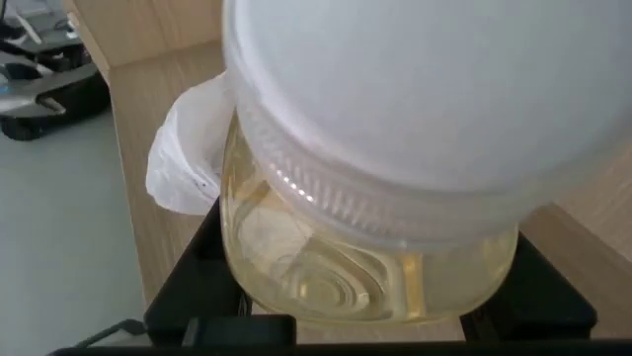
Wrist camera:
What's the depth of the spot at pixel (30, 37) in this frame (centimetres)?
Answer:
167cm.
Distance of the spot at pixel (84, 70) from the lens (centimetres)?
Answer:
158cm.
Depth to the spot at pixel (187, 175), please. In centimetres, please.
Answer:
34cm.
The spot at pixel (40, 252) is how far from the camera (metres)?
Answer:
1.14m.
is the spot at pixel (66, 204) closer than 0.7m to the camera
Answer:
No.
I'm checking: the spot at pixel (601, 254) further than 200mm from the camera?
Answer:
Yes.
